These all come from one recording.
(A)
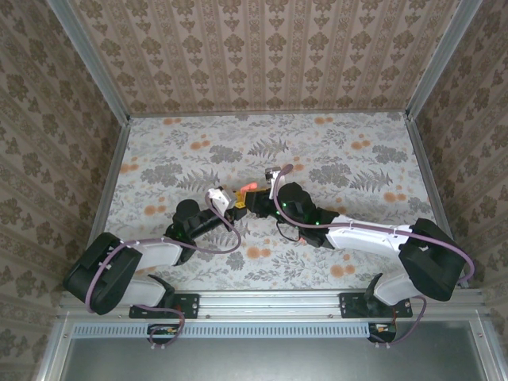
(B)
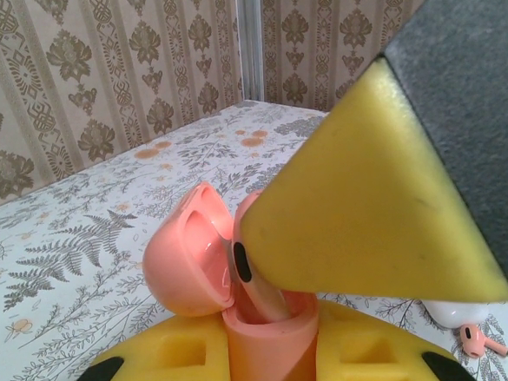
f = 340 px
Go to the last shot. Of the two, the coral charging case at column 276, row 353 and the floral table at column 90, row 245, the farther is the floral table.
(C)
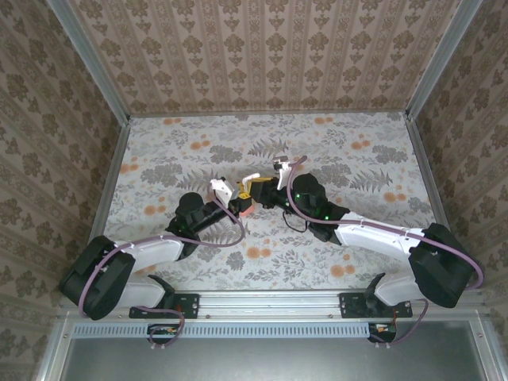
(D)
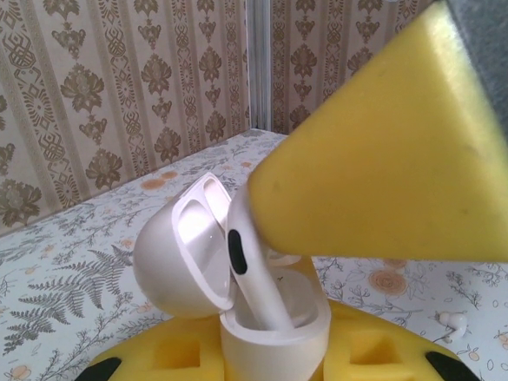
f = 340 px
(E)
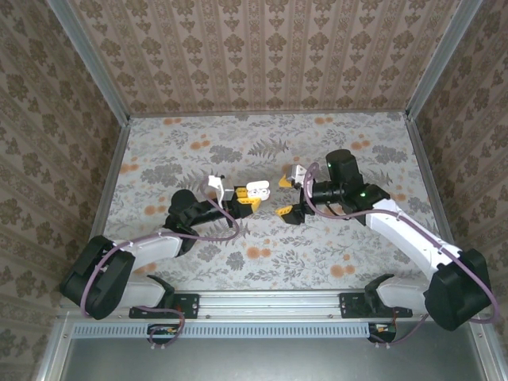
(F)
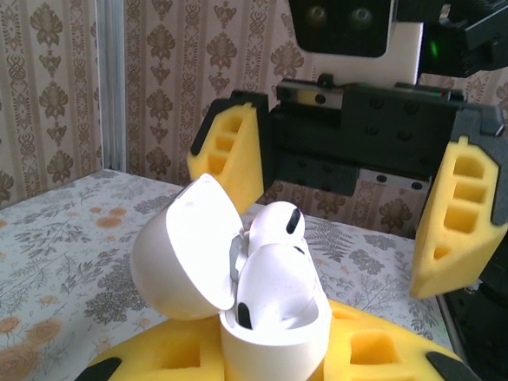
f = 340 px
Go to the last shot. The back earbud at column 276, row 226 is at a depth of 7.8 cm.
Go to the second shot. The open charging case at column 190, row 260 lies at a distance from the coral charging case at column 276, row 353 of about 2.5 cm.
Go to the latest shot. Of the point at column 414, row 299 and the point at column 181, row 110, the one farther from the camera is the point at column 181, row 110.
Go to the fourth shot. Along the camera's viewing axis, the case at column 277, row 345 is 5.4 cm out.
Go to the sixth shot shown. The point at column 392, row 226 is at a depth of 71.7 cm.
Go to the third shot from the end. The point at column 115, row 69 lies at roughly 56.7 cm from the camera.
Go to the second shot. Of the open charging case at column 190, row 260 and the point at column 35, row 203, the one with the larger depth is the point at column 35, row 203.
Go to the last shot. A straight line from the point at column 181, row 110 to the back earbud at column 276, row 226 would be 74.5 cm long.
